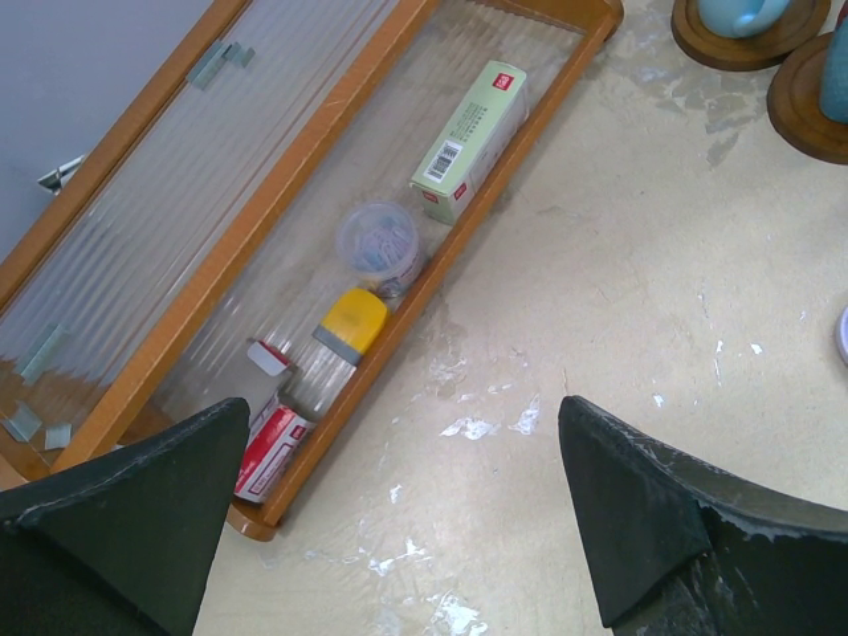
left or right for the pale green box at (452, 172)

right

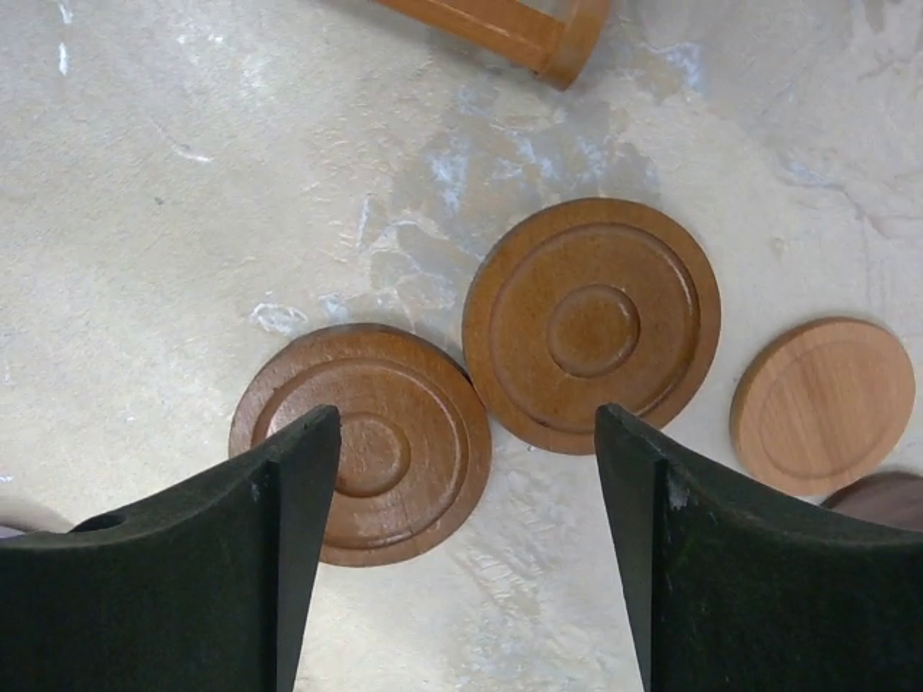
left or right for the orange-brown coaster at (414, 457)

left

